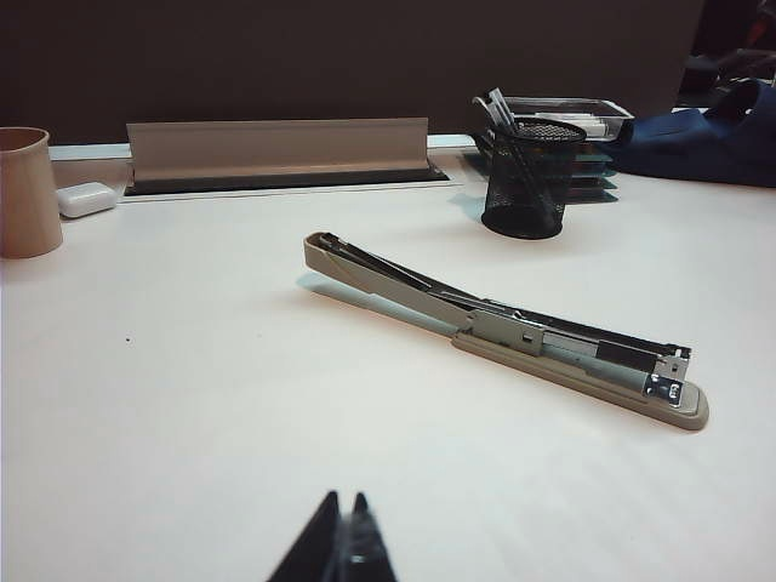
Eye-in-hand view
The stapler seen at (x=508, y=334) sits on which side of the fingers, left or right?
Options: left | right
right
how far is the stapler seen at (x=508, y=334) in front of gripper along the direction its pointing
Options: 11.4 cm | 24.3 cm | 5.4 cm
24.3 cm
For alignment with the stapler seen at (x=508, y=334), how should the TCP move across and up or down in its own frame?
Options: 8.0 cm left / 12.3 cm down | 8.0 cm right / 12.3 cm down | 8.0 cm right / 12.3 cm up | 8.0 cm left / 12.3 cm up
8.0 cm right / 12.3 cm down
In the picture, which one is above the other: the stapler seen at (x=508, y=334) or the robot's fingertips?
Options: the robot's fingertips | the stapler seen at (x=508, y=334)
the stapler seen at (x=508, y=334)
